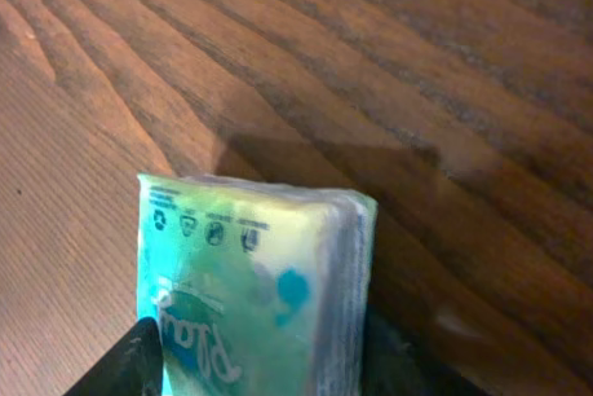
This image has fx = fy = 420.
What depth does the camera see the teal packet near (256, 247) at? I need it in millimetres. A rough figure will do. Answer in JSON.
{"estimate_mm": 76}

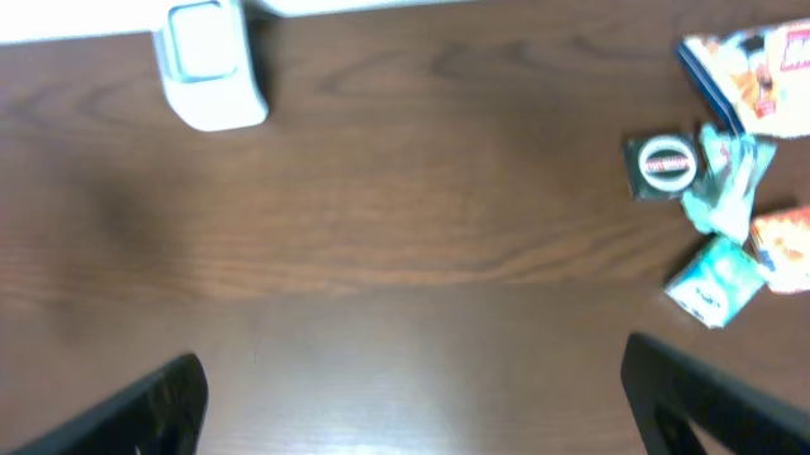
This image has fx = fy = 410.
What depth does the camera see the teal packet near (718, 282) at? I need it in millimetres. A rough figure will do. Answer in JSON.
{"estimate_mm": 392}

